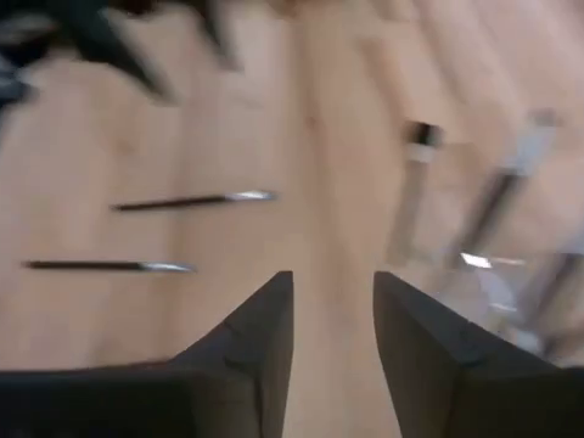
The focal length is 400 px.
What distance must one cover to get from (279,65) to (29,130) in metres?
0.27

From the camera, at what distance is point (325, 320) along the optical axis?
281 mm

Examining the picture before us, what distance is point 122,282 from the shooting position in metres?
0.31

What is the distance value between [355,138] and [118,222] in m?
0.23

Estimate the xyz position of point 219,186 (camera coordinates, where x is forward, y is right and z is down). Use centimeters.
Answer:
(35.4, -6.4, -2.9)

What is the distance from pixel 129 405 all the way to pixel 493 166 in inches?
14.49

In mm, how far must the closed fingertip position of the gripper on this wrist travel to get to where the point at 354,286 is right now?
190

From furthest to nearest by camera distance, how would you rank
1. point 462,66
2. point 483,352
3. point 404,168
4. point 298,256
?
point 462,66
point 404,168
point 298,256
point 483,352

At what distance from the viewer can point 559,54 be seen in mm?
416

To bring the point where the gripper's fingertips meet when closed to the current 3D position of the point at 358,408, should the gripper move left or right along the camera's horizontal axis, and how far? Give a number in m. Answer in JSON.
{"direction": "right", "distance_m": 0.030}

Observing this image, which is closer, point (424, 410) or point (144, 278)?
point (424, 410)

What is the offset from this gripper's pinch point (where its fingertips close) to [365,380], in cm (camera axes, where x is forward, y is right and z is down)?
(14.8, 3.6, 8.7)

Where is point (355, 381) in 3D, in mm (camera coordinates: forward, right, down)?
(257, 42, 107)

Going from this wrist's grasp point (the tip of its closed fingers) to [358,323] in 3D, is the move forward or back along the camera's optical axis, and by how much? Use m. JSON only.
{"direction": "forward", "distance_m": 0.169}

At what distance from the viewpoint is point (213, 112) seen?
1.338 feet

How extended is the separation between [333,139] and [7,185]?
12.33 inches

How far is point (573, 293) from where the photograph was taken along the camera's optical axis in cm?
27.7

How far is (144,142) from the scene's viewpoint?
393mm

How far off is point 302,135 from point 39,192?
0.823 feet

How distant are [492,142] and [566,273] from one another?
0.13m

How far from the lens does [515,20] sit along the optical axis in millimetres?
454

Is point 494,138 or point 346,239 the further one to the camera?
point 494,138

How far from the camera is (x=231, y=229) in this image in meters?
0.33

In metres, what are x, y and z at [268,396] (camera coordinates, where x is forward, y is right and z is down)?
(0.062, -0.004, 0.028)

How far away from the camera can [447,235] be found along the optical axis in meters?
0.31

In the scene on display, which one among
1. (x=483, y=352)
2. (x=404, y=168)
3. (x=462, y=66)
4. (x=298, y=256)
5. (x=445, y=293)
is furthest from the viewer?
(x=462, y=66)

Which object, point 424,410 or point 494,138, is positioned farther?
point 494,138
